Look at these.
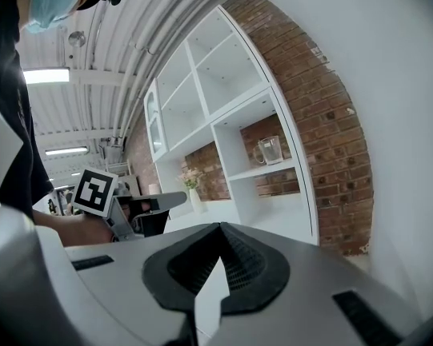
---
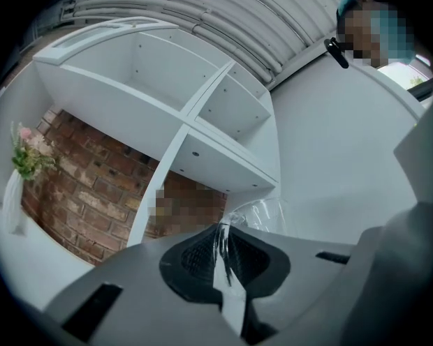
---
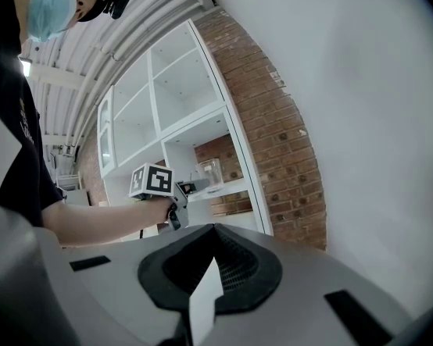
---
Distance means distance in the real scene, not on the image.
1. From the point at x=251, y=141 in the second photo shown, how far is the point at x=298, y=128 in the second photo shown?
approximately 0.535 meters
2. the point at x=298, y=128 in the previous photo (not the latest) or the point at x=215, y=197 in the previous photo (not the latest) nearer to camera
the point at x=215, y=197 in the previous photo (not the latest)
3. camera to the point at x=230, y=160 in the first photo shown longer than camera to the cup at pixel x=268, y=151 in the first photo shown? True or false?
true
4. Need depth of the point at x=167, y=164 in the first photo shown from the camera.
approximately 1.050 meters
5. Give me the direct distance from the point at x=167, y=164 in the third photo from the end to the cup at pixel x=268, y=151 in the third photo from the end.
approximately 0.892 meters
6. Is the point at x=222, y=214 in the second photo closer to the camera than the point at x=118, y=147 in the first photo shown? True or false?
true
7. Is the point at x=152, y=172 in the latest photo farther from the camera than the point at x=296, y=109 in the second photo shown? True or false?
false
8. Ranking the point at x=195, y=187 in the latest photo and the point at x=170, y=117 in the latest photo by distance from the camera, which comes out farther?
the point at x=170, y=117 in the latest photo
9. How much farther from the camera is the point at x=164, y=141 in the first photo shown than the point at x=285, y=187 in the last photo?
0.197 meters
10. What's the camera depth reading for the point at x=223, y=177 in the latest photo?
approximately 0.682 meters
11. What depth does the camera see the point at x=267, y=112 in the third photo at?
approximately 0.561 meters
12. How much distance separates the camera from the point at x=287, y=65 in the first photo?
approximately 0.457 meters
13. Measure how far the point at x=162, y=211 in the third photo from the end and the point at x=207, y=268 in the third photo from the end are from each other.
approximately 0.134 meters
